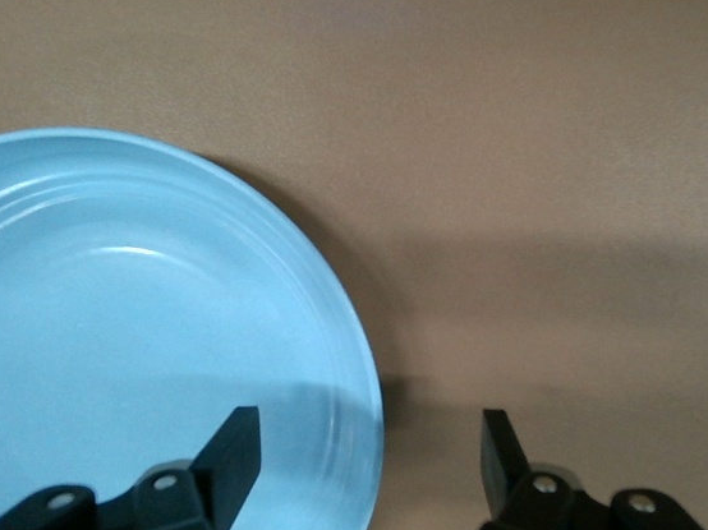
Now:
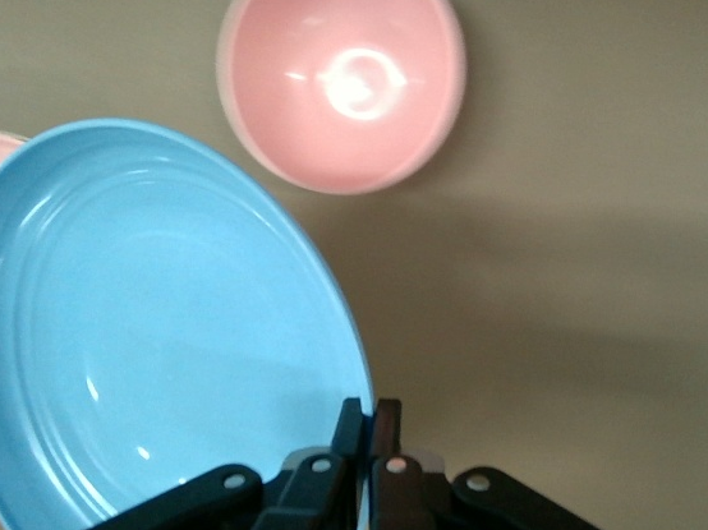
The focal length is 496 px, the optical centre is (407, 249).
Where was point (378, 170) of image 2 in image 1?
out of view
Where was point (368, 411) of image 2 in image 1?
on the gripper
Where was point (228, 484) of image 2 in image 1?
on the gripper
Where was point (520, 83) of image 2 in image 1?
out of view
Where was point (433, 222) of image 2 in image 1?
out of view
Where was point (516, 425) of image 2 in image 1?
out of view
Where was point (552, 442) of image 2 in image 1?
out of view
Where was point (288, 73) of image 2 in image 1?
out of view
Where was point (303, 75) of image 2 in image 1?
out of view
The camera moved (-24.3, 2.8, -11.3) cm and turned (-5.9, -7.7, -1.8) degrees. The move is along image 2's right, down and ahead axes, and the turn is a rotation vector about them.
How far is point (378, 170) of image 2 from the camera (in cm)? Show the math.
In image 1: out of view, so can't triangulate
Depth ≈ 28.5 cm
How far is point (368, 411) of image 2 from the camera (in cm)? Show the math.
In image 1: it moves with the camera, so can't triangulate
Depth ≈ 15.1 cm
